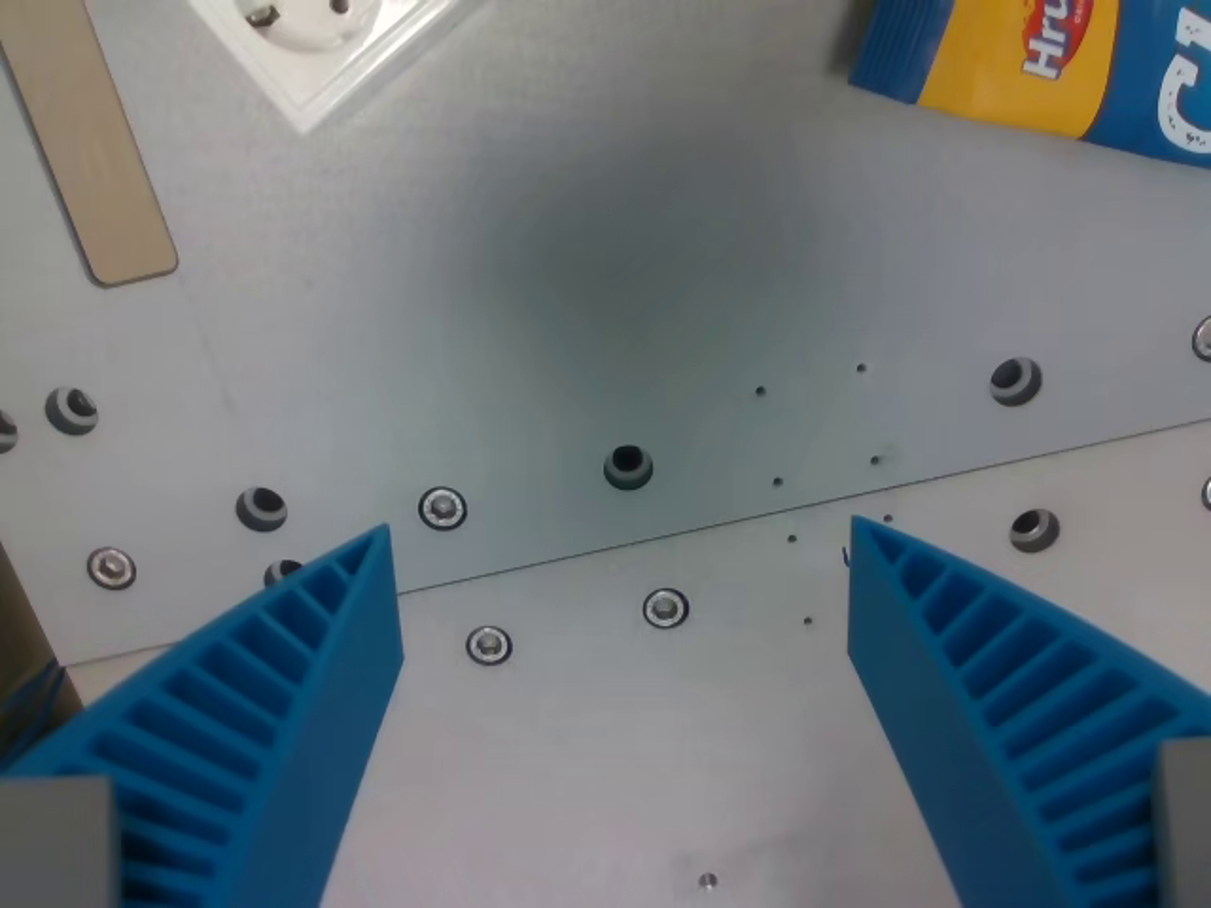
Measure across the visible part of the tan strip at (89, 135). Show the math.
Physical span ≈ 3.0 cm
Edges: (44, 152), (127, 121)
Apparent span = √((127 − 44)² + (152 − 121)²) = 89 px
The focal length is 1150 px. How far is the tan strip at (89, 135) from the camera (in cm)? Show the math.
Distance from the camera = focal length × physical span / apparent span = 1150 × 3.0 / 89 = 38.8 cm
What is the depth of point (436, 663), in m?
0.455
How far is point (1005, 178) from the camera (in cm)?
38.4
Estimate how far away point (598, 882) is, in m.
0.501
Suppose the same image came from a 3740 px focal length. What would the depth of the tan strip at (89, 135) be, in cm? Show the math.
Distance from the camera = focal length × physical span / apparent span = 3740 × 3.0 / 89 = 126.1 cm
